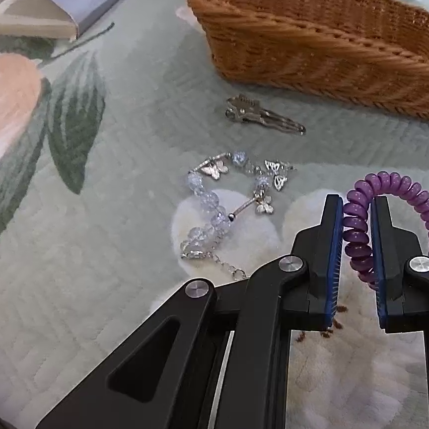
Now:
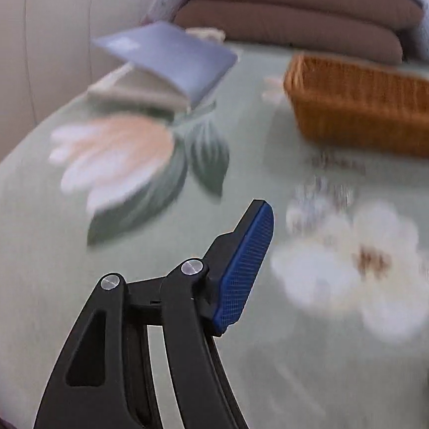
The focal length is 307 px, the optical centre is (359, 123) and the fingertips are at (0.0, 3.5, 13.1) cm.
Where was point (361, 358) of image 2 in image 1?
out of view
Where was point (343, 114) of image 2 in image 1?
[275, 38]
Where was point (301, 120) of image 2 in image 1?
[213, 46]
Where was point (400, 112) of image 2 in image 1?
[358, 42]
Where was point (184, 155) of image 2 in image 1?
[48, 109]
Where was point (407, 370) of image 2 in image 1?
out of view
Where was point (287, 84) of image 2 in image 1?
out of view
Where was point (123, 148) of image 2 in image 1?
out of view
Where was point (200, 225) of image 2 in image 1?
[47, 239]
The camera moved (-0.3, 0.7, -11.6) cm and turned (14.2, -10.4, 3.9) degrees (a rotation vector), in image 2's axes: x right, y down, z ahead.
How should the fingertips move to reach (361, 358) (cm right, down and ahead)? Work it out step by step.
In image 1: out of view, so can't triangulate
Depth ≈ 13.7 cm
Right of the camera ≈ 0.1 cm
Down from the camera ≈ 13.3 cm
Offset = (right, down, depth) − fingertips = (0.1, 13.3, 13.7) − (0.0, 3.5, 13.1) = (0.1, 9.8, 0.6) cm
Is that point where the fingertips would close? no
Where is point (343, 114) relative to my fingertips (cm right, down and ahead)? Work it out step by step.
In image 1: (275, 38)
Lens distortion: too large to triangulate
Depth ≈ 30.8 cm
Right of the camera = (x − centre x) × depth ÷ focal length = (343 − 359) × 30.8 ÷ 307 = -1.6 cm
Down from the camera = (y − centre y) × depth ÷ focal length = (114 − 123) × 30.8 ÷ 307 = -0.9 cm
Offset = (right, down, depth) − fingertips = (-1.6, -0.9, 30.8) − (0.0, 3.5, 13.1) = (-1.6, -4.4, 17.7) cm
Is that point where the fingertips would close? no
